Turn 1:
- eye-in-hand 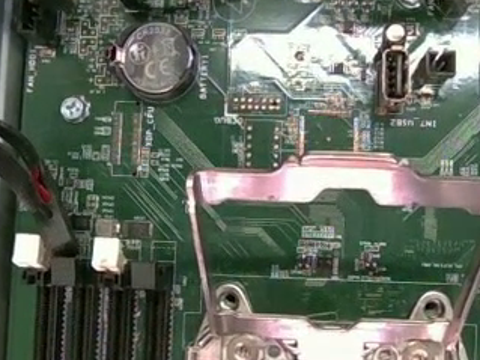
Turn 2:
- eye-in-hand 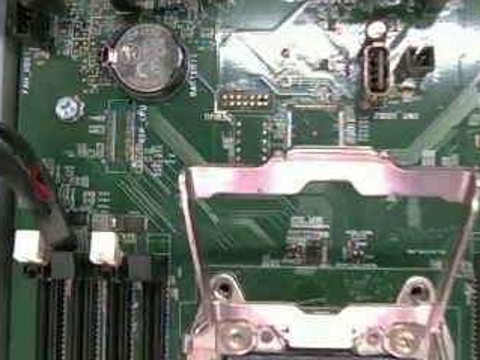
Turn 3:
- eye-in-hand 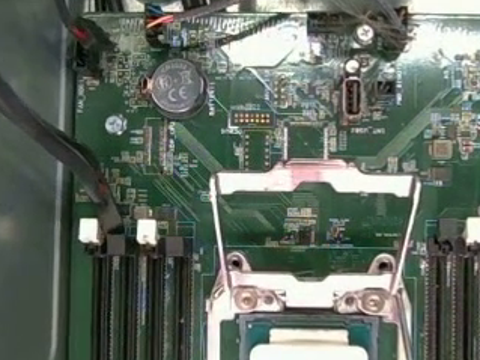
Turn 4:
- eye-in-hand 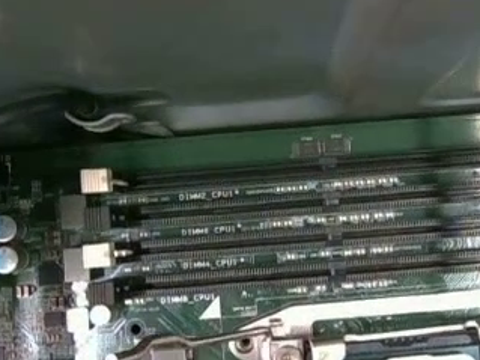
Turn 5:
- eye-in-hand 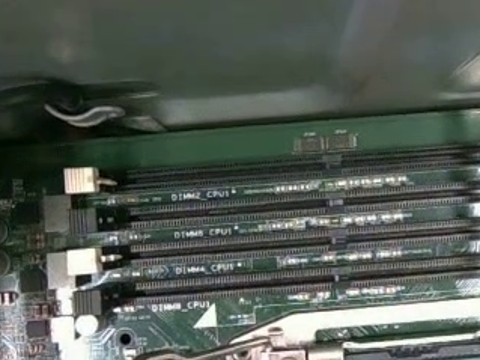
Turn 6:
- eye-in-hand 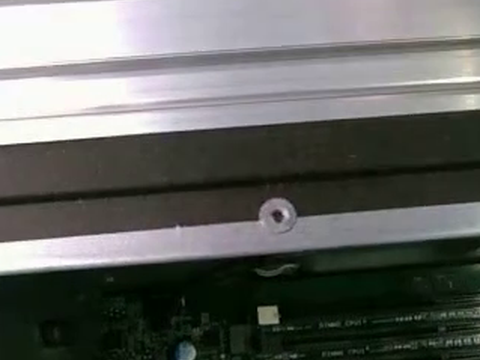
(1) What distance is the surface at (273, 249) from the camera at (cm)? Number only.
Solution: 8.4
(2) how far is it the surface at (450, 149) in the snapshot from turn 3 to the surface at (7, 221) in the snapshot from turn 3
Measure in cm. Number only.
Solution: 15.4
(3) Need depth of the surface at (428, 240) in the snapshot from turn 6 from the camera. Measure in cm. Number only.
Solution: 8.4
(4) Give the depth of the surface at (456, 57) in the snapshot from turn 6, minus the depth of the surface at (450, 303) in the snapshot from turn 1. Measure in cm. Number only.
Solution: 11.5
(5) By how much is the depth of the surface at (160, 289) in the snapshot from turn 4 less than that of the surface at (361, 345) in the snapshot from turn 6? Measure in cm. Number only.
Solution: 4.3
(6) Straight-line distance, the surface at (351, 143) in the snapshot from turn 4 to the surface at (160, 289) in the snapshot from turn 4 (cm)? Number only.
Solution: 7.1
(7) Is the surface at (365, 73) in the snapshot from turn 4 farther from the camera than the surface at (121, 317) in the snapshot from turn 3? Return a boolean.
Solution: False
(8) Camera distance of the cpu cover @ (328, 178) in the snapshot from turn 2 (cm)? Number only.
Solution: 17.1
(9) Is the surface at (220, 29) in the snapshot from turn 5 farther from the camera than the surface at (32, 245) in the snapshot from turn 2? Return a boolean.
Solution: False
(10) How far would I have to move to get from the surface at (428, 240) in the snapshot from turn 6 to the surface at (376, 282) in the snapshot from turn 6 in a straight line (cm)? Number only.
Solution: 14.8
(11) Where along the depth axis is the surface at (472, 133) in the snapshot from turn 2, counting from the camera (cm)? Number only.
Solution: 16.8
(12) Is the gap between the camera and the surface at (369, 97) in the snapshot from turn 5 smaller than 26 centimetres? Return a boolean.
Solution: True
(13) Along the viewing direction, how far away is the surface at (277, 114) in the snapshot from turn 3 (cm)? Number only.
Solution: 22.6
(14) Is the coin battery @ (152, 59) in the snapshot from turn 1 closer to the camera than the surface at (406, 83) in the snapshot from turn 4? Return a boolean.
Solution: False
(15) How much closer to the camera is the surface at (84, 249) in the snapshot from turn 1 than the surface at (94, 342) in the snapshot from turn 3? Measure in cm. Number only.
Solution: 6.4
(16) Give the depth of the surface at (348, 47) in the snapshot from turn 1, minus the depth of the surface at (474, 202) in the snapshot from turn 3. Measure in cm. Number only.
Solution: -4.9
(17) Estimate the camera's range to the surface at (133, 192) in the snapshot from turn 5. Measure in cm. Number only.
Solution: 16.6
